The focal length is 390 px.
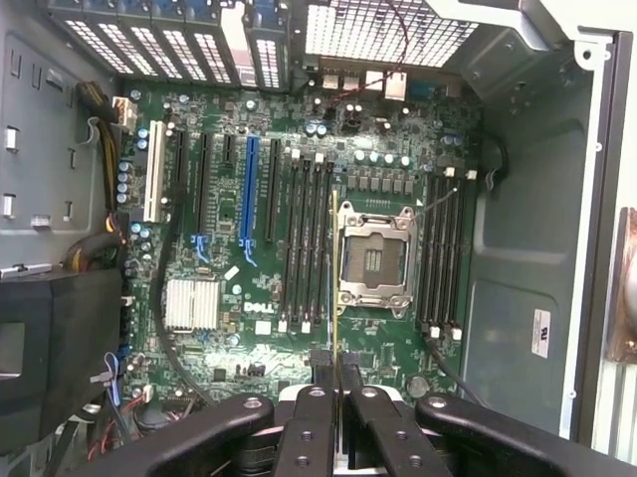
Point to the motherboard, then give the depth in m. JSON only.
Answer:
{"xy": [230, 329], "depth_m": 0.352}

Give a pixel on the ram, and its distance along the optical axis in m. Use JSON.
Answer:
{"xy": [318, 258], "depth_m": 0.353}

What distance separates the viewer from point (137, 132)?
1.121ft

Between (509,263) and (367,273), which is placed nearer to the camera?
(509,263)

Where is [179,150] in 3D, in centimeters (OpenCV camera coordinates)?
(-11.9, -8.1, 33.8)

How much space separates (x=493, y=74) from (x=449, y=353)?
0.789 ft

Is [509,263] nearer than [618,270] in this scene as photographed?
Yes

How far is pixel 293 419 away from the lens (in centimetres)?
9.3

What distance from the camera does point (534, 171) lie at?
281 millimetres

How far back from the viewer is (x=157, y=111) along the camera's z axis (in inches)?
13.50

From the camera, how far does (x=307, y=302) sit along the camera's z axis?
0.353 metres

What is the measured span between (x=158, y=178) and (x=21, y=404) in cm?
18.8

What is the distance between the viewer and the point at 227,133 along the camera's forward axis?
1.138 feet

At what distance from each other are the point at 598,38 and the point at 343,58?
172 mm

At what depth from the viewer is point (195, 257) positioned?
1.146 ft

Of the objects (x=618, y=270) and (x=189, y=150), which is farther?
(x=618, y=270)

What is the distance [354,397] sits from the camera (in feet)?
0.358

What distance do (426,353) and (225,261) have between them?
0.204m

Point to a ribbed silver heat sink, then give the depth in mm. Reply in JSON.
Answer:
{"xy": [191, 303], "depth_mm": 344}

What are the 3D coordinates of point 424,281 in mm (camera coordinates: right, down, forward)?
(98, 35, 360)
